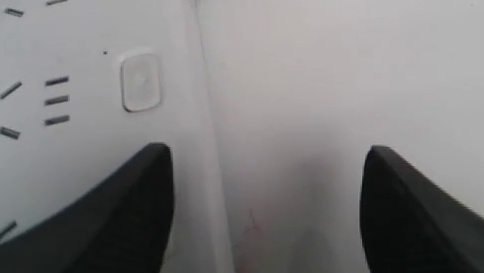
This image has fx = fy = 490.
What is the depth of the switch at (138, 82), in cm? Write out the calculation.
Real span ≈ 1.1 cm
Opposite edges: (122, 84), (159, 81)
Span in pixels = √((159 - 122)² + (84 - 81)²) = 37 px
Distance from the camera = focal length · real span / span in pixels = 490 · 1.1 / 37 = 14.6 cm
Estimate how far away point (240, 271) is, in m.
0.150
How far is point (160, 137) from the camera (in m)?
0.141
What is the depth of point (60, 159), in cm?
14.0
